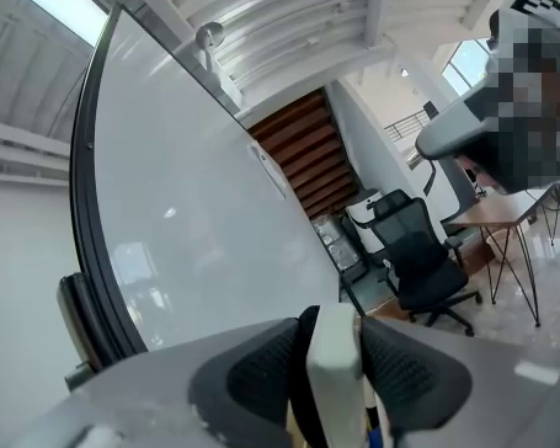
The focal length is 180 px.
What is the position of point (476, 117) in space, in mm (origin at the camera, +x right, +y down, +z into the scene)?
(124, -73, 69)

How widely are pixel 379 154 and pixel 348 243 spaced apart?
133.2 centimetres

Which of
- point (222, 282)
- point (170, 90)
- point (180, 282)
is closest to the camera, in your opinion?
point (180, 282)

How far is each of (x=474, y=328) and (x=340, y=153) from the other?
2782 mm

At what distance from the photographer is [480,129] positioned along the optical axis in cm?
6.9

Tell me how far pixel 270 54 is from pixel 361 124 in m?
1.304

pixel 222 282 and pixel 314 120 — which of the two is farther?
pixel 314 120

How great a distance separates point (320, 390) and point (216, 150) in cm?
41.7

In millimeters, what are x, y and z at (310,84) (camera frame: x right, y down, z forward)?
(264, -1492, 1688)

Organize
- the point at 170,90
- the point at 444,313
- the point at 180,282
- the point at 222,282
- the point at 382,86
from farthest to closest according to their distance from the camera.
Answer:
1. the point at 382,86
2. the point at 444,313
3. the point at 170,90
4. the point at 222,282
5. the point at 180,282

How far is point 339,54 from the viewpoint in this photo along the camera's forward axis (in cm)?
149.8

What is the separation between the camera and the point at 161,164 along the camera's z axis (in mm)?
211

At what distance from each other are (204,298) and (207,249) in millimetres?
62

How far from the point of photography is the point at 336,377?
0.227ft

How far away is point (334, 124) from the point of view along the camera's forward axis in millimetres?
2356

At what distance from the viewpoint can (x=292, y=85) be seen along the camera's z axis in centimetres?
164.1

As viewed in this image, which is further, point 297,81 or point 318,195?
point 318,195

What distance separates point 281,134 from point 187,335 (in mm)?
2494

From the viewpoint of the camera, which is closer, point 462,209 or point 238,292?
point 238,292

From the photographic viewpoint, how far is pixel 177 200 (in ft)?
0.703

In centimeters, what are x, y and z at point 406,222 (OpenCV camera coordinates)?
(107.9, -1.5, 135.5)

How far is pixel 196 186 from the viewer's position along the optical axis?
0.861 feet

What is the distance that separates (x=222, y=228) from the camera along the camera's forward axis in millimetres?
276
